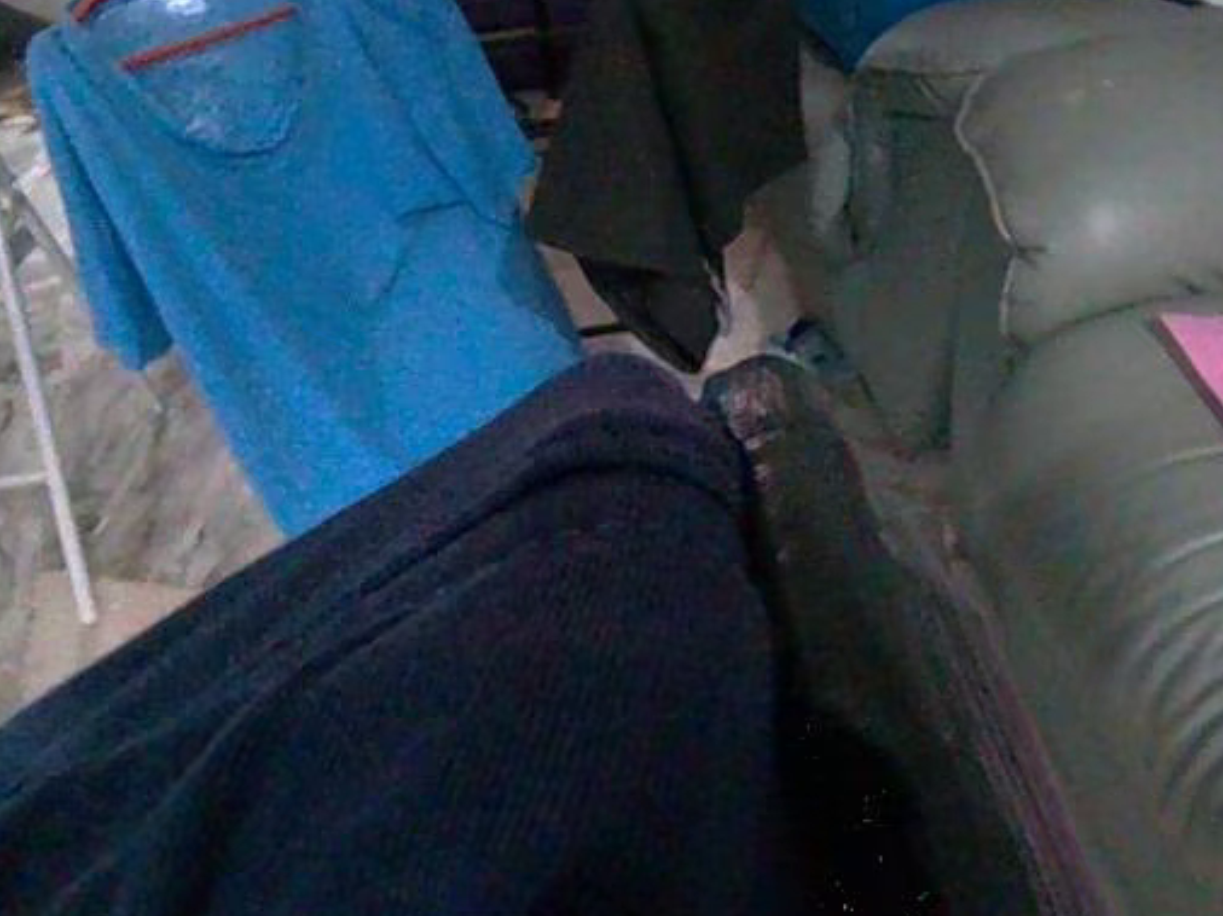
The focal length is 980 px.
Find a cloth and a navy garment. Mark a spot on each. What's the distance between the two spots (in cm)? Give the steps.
Cloth: pixel (291, 194), depth ~ 87.7 cm
Navy garment: pixel (462, 641), depth ~ 6.1 cm
Gap in the image plane ~ 32.4 cm
Depth gap = 87.7 - 6.1 = 81.6 cm
Total distance = sqrt(gap in the image plane**2 + depth gap**2) = sqrt(32.4**2 + 81.6**2) = 87.8 cm
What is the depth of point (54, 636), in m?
1.13
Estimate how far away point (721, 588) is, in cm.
6.4
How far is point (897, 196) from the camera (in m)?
1.00
